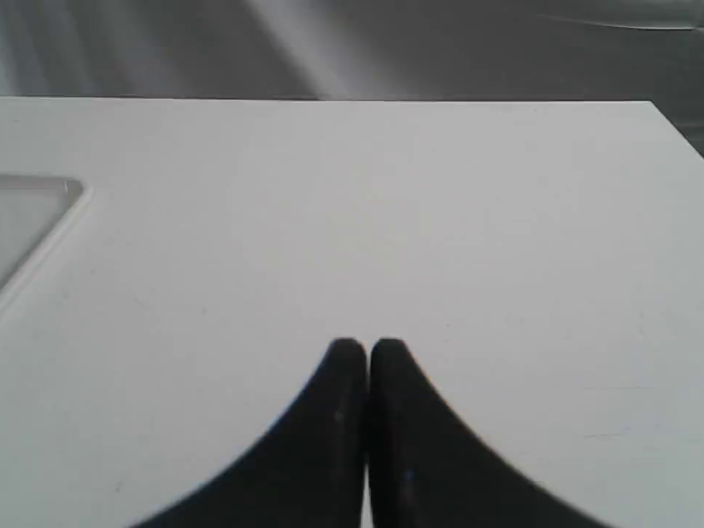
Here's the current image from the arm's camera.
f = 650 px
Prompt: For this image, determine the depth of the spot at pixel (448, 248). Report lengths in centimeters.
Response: 46.9 centimeters.

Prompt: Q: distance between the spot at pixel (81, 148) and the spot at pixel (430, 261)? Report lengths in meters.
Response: 0.320 meters.

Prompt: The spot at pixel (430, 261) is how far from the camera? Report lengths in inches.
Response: 17.9 inches.

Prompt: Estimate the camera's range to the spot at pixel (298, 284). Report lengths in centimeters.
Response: 42.6 centimeters.

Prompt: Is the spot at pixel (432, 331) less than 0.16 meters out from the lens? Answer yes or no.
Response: No.

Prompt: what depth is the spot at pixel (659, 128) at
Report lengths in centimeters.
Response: 66.8 centimeters.

